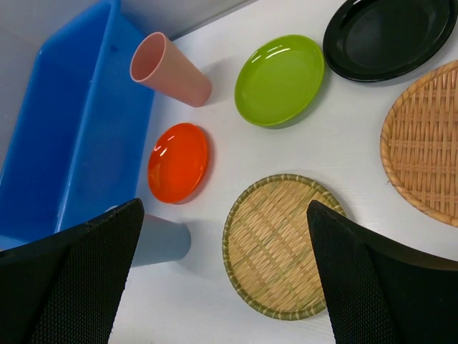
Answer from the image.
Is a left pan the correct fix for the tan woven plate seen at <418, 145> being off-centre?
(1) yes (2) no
(2)
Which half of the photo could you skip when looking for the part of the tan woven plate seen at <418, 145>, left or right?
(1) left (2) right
(1)
